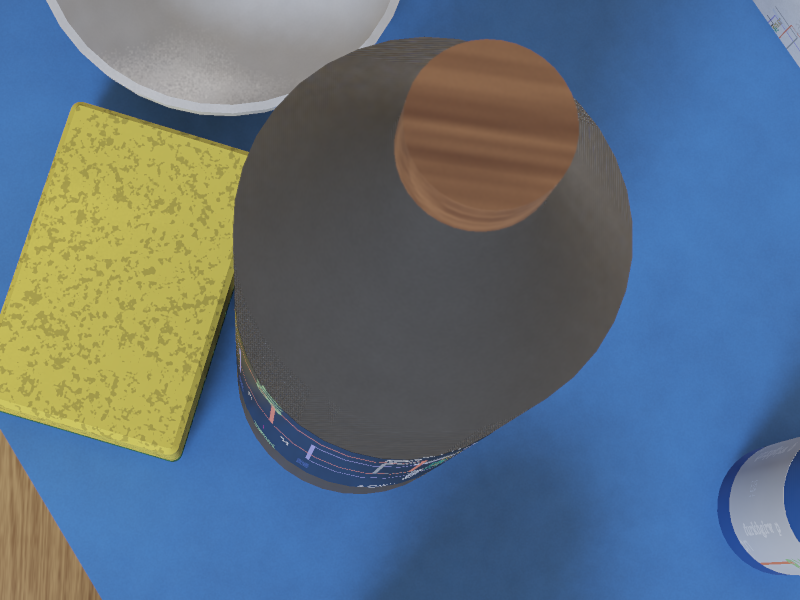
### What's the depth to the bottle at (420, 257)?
About 11.3 inches

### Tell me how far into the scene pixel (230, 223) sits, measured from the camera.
About 21.1 inches

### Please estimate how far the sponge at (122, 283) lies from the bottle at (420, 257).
About 10.2 inches

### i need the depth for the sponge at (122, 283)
About 20.8 inches

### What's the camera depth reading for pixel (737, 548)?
About 22.1 inches

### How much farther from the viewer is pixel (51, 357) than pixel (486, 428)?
About 6.8 inches

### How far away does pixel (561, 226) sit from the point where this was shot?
About 11.7 inches

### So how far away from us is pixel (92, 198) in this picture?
About 21.0 inches

